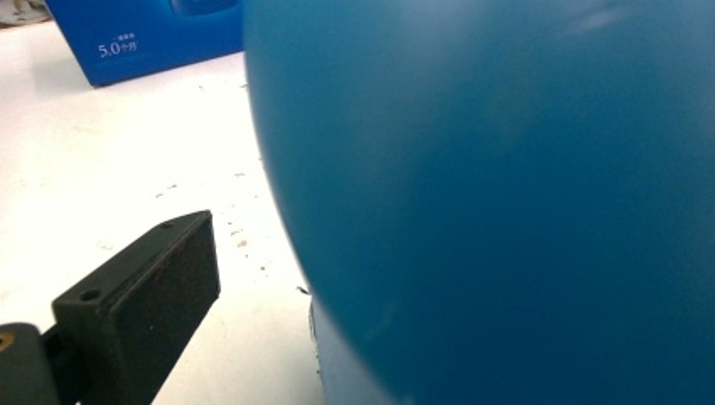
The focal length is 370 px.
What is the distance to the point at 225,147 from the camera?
28.1cm

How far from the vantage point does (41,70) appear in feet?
1.246

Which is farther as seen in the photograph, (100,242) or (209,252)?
(100,242)

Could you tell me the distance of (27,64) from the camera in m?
0.390

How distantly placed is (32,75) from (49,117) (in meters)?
0.106

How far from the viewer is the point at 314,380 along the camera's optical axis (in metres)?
0.160

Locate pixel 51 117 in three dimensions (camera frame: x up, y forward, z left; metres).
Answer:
(0.073, 0.312, 0.262)

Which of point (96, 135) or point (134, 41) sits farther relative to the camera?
point (134, 41)

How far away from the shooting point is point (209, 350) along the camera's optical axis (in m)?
0.169

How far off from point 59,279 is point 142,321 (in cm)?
18.3

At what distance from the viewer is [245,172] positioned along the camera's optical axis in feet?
0.852

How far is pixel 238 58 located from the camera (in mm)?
397

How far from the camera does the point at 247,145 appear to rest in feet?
0.927

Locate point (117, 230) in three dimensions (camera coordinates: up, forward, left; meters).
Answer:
(-0.017, 0.221, 0.145)

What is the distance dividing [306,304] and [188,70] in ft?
1.006

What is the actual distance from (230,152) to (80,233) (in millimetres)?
107

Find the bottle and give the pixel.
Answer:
(506, 194)

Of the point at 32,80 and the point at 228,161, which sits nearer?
the point at 228,161
